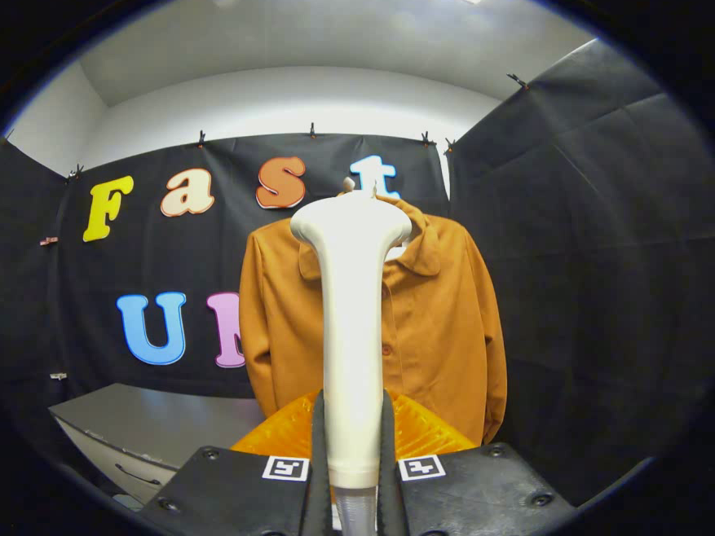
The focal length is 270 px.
(1) I'm wondering how far pixel (258, 245) is from pixel (362, 335).
[A] 69.9 centimeters
[B] 34.5 centimeters
[C] 141.7 centimeters
[D] 287.2 centimeters
Solution: B
(2) Depth-wise, which is further back, pixel (362, 335) or pixel (258, 245)?
[A] pixel (258, 245)
[B] pixel (362, 335)
Solution: A
(3) What margin of depth does pixel (224, 183) have over pixel (376, 420)?
[A] 177.0 centimeters
[B] 388.6 centimeters
[C] 80.7 centimeters
Solution: C
(4) Find the depth of pixel (480, 403).
[A] 19.3 centimeters
[B] 40.1 centimeters
[C] 27.8 centimeters
[D] 57.7 centimeters
Solution: B
(5) Find the distance between pixel (404, 199) and the camera.
[A] 229.3 centimeters
[B] 111.8 centimeters
Solution: B
(6) What distance separates pixel (339, 336) from the camera?
[A] 6.5 centimeters
[B] 1.8 centimeters
[C] 3.4 centimeters
[D] 12.4 centimeters
Solution: D
(7) Roughly how far is pixel (404, 199) from pixel (376, 420) in the actual scene?
[A] 111.6 centimeters
[B] 230.0 centimeters
Solution: A
